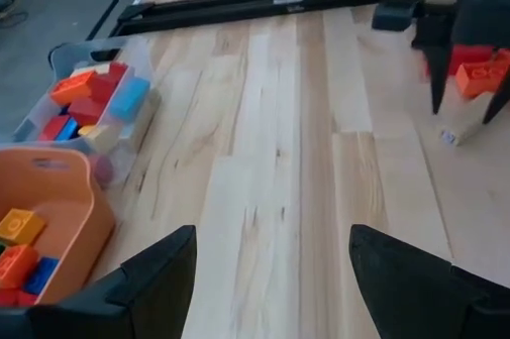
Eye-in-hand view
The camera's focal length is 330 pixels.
The small orange-red block at x=15, y=262 would fall on which page of a book spread, right or left, if the image is printed as-is?
Answer:
left
If I rotate the picture 270 degrees clockwise, is the gripper below or above the small orange-red block at x=15, y=262?
Answer:
above
